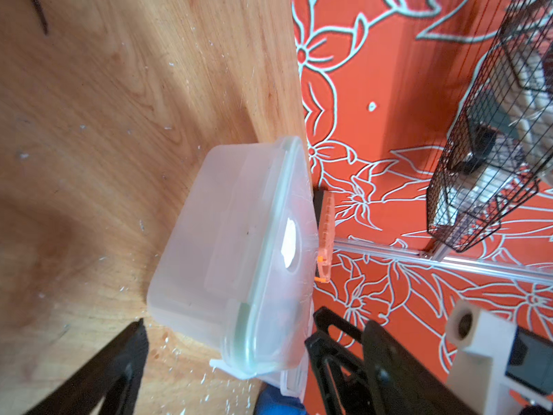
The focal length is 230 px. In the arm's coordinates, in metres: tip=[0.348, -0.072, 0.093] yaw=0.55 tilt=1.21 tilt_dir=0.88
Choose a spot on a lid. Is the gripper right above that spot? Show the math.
Lid: at (262, 346)
Spot straight below the gripper: (118, 293)
Offset right in the image ≈ 0.019 m
Offset up in the image ≈ -0.021 m
Image right, in the arm's axes = (cos(yaw), sin(yaw)) = (cos(0.55), sin(0.55)) = (0.853, 0.523)
Image up, in the arm's axes = (-sin(yaw), cos(yaw)) = (-0.523, 0.853)
Move = offset right * image right + offset up * image up = 0.019 * (0.853, 0.523) + (-0.021) * (-0.523, 0.853) = (0.027, -0.008) m
Target = tip + move = (0.348, -0.072) + (0.027, -0.008) = (0.375, -0.080) m
Distance to move = sqrt(0.027^2 + (-0.008)^2) = 0.028 m
Lined up (within 0.02 m)? 0.028 >= 0.02, so no
